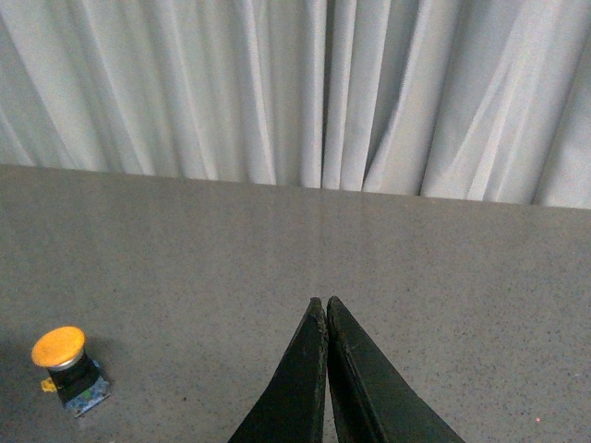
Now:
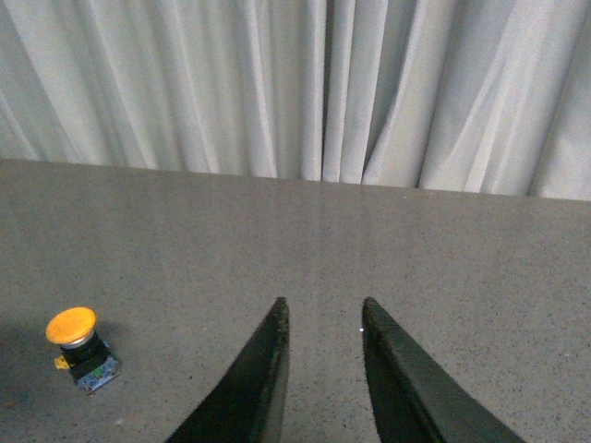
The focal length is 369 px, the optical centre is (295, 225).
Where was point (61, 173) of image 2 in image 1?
[56, 179]
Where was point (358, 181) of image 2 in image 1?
[359, 188]
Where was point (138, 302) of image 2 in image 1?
[132, 316]
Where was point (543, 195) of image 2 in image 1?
[548, 204]
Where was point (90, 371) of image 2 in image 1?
[79, 393]
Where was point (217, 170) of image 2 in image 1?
[215, 176]
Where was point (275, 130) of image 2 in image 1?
[274, 136]
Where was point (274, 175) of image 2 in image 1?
[273, 182]
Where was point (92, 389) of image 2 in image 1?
[81, 412]
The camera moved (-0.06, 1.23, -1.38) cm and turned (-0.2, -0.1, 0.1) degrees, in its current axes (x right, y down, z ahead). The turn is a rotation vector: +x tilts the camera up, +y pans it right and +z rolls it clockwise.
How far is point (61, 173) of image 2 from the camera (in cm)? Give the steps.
Same point in image 1: (56, 179)
Lens distortion: small
Corrected for the turn = (56, 179) rotated by (0.2, 0.1, -0.1) degrees = (57, 178)
Disparity in y = 178 - 173 = 5 px, too small to triangulate
Depth by eye ≈ 75.9 cm
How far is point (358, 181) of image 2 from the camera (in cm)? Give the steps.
Same point in image 1: (359, 188)
Lens distortion: small
Corrected for the turn = (359, 188) rotated by (0.2, 0.1, -0.1) degrees = (360, 187)
Disparity in y = 187 - 181 = 6 px, too small to triangulate
Depth by eye ≈ 68.2 cm
